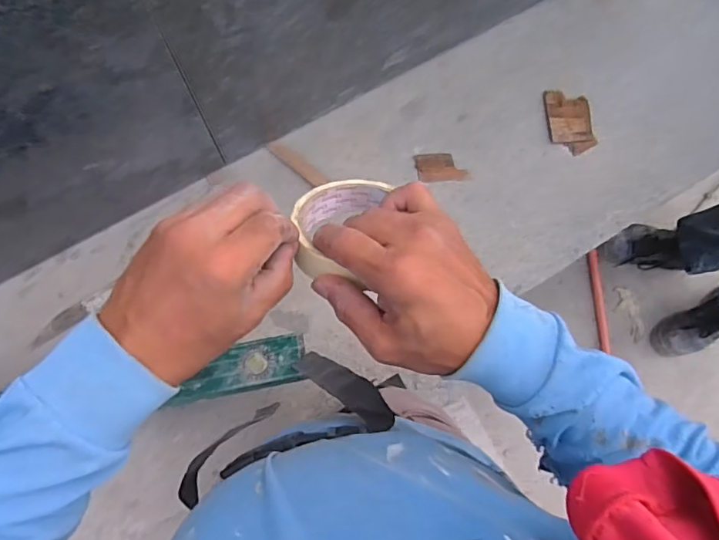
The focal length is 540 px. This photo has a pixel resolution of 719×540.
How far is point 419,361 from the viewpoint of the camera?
309mm

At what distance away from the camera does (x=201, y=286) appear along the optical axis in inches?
10.54

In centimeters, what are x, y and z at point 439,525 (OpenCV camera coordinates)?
(3.8, 12.1, 25.5)

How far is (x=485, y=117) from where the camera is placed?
34.54 inches

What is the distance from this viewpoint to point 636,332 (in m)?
1.507

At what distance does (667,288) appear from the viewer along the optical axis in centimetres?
153.3

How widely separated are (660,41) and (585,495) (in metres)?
0.993

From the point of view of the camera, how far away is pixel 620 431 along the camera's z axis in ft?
1.014

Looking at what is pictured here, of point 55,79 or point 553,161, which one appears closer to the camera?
point 55,79

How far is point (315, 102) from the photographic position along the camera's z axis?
788mm

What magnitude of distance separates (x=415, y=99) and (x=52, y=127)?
560 millimetres

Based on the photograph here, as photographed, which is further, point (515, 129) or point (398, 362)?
point (515, 129)

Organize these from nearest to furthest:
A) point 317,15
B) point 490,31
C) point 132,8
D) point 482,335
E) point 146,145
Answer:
1. point 482,335
2. point 132,8
3. point 317,15
4. point 146,145
5. point 490,31

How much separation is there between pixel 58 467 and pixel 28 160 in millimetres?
372

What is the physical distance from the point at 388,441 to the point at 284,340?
0.364 m

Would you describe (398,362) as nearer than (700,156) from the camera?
Yes

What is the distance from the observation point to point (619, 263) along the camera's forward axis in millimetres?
1470

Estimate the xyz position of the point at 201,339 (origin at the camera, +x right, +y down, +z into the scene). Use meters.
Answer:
(-0.082, 0.036, 0.280)

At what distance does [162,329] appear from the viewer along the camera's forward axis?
0.274 m

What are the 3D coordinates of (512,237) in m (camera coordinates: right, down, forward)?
(0.250, -0.052, 0.879)

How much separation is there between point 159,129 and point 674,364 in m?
1.585

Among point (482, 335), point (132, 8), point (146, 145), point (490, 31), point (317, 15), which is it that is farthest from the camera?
point (490, 31)

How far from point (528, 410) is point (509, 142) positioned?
66.4cm
